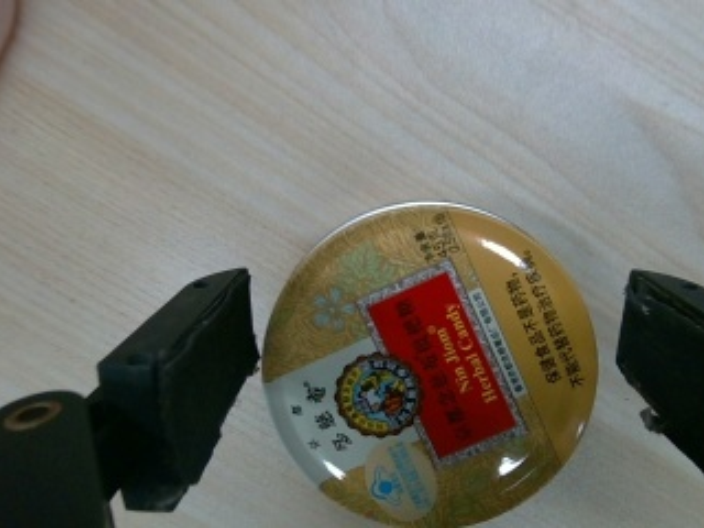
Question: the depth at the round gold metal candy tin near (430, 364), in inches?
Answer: ~3.8 in.

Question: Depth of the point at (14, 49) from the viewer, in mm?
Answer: ~122 mm.

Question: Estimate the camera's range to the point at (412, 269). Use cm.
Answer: ~9.5 cm.

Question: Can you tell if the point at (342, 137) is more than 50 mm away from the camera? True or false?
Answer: True.

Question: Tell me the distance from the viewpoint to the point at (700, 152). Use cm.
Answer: ~10.8 cm.

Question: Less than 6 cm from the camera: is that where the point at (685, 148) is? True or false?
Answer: False.

